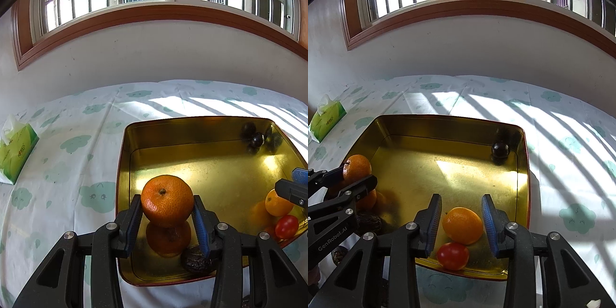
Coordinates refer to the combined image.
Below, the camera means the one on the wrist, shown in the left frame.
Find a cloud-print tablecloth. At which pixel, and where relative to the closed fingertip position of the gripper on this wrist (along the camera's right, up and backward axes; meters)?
(70, 154), offset (-0.159, 0.041, -0.101)

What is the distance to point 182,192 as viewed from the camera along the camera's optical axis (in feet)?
0.322

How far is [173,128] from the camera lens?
19.6 cm

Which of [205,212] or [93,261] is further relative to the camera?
[205,212]

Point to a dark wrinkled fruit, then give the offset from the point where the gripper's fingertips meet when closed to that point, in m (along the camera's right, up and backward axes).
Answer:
(196, 260), offset (0.020, -0.041, 0.042)

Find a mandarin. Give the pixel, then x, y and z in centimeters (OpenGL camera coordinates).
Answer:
(167, 201), at (0.9, -3.2, -9.4)

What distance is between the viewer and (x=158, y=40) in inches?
16.21

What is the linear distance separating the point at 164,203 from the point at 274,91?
1.970 feet

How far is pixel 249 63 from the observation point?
1.403ft

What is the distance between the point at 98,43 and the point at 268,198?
66.0 centimetres

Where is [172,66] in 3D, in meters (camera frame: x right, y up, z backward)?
(0.064, 0.336, -0.485)

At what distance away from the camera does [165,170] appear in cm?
19.0

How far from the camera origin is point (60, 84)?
1.692 feet

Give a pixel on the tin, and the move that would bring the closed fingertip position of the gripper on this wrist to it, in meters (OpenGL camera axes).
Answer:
[212,166], offset (0.070, 0.024, -0.060)

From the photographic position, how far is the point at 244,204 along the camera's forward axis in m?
0.144

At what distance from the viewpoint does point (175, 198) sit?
0.310ft

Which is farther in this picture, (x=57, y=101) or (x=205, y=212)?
(x=57, y=101)

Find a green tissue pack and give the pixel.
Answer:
(15,154)

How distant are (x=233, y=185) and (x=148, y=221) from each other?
11.5 cm

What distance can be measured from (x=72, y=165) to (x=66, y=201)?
2.49 inches

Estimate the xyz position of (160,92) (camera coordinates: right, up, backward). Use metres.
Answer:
(0.015, 0.162, -0.359)

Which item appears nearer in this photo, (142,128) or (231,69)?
(142,128)
